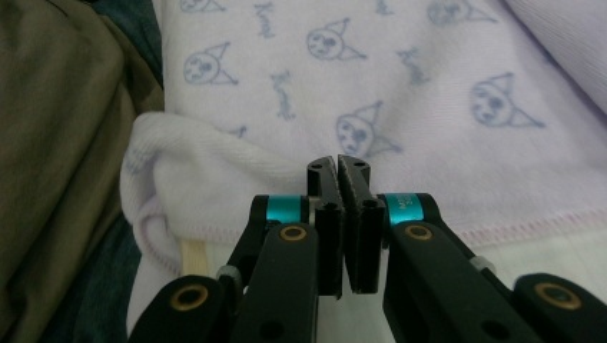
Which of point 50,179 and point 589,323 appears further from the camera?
point 50,179

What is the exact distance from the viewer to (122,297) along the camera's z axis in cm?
19.3

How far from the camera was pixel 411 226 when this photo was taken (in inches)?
2.86

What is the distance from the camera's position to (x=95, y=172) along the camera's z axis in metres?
0.21

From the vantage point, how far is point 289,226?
7.4cm

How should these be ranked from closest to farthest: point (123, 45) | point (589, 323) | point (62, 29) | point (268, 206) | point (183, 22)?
point (589, 323)
point (268, 206)
point (183, 22)
point (62, 29)
point (123, 45)

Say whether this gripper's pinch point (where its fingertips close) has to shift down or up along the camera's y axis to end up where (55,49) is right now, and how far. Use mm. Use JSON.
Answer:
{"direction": "up", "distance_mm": 91}

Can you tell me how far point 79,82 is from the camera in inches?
8.61

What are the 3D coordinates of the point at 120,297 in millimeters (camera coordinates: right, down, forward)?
(-114, 79, 193)

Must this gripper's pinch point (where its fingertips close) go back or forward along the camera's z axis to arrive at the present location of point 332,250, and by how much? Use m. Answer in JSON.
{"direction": "back", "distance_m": 0.030}

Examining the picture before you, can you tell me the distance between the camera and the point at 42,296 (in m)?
0.19

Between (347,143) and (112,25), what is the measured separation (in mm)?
273

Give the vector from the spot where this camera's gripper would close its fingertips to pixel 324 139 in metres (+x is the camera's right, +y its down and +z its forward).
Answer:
(0.002, -0.023, 0.047)

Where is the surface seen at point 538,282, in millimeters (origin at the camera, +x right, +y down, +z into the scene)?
(43, 20, 56)

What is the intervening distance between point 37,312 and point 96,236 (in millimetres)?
51

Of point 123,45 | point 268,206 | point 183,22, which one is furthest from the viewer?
point 123,45

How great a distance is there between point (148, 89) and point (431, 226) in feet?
0.90

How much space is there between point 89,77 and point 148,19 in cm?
11.9

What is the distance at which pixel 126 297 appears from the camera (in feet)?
0.63

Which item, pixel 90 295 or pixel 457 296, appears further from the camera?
pixel 90 295

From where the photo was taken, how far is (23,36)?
205 mm

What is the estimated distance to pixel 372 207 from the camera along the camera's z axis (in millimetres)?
79

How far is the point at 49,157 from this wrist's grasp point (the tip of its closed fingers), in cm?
18.8

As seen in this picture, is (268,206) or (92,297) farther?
(92,297)

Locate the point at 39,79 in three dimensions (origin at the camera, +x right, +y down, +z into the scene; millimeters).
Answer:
(-171, -59, 200)

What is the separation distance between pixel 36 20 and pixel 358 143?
24.4cm

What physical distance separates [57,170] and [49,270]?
6.3 centimetres
